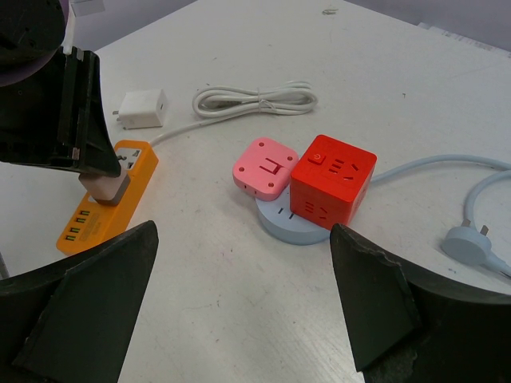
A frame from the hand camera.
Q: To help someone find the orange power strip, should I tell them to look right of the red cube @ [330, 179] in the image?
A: No
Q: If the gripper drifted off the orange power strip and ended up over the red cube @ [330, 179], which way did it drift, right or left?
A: Right
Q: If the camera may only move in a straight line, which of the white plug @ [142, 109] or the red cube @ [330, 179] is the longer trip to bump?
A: The white plug
